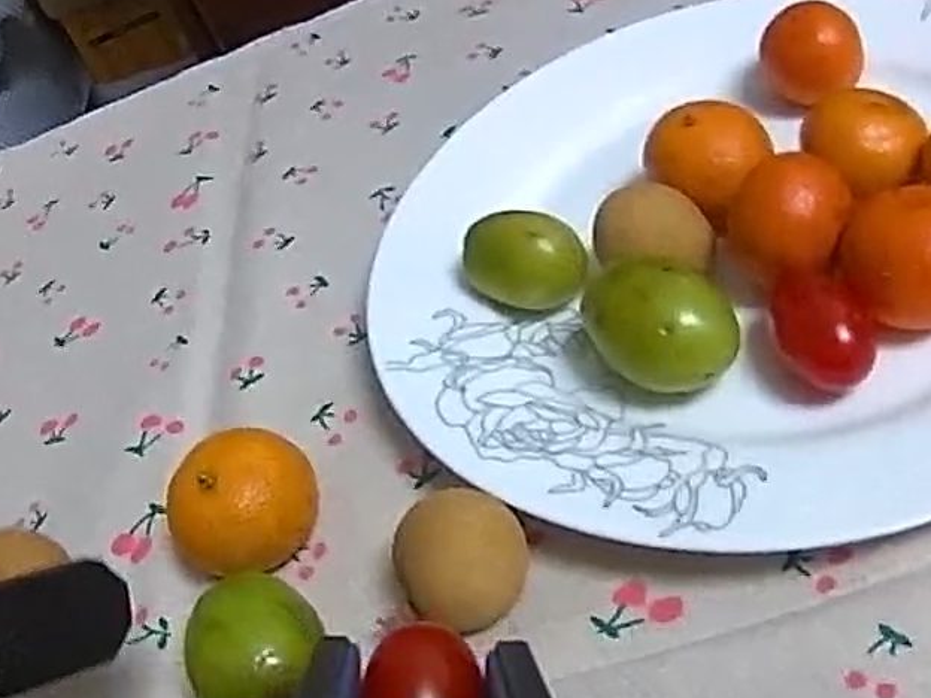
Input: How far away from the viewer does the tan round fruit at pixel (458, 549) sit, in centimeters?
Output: 21.0 centimeters
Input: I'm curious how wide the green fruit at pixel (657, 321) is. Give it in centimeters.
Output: 3.4 centimeters
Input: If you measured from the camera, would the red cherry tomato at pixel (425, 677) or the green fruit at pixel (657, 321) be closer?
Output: the red cherry tomato
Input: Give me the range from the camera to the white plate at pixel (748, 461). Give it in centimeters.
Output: 21.1 centimeters
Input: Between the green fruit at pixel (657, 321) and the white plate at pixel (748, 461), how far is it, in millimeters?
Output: 35 millimeters
